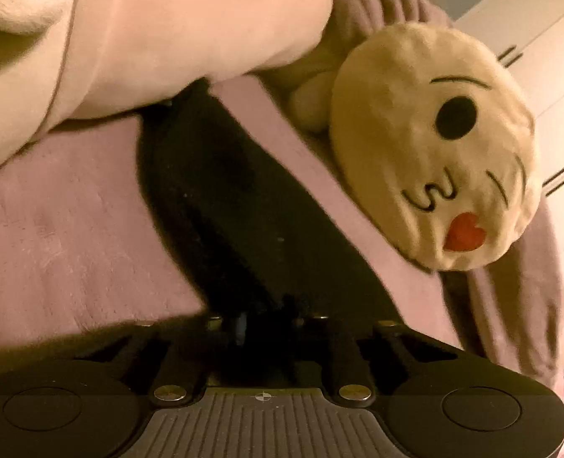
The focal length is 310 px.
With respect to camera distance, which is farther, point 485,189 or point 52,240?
point 485,189

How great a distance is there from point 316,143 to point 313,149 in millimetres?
19

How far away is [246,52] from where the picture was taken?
18.0 centimetres

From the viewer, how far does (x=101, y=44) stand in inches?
3.19

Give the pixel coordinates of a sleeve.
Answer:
(236,205)

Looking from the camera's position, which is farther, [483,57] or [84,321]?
[483,57]

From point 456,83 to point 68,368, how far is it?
33.0 cm

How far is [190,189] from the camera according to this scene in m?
0.149

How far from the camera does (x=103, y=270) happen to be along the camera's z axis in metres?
0.109

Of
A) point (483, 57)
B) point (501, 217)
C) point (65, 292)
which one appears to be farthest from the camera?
point (501, 217)

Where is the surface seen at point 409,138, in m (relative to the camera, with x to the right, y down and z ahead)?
(0.121, -0.084, 0.269)

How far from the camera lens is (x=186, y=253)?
14.2 cm

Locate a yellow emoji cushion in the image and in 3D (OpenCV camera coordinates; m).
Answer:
(437, 159), at (0.150, -0.066, 0.271)

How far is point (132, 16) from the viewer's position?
8.6 cm

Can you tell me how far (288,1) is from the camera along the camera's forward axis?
0.605ft

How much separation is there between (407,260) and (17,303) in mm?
365

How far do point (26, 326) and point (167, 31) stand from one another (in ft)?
0.417

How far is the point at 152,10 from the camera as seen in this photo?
0.092m

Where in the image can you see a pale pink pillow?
(101, 26)

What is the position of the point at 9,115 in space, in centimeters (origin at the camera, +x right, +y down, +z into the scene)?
(-8.1, -3.5, 6.3)
